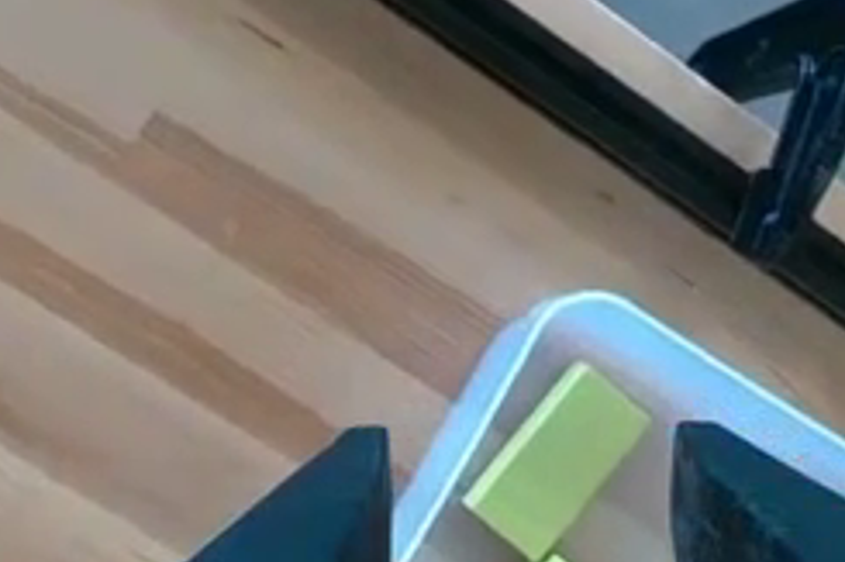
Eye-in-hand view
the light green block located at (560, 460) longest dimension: 61 mm
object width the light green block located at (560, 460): 33 mm
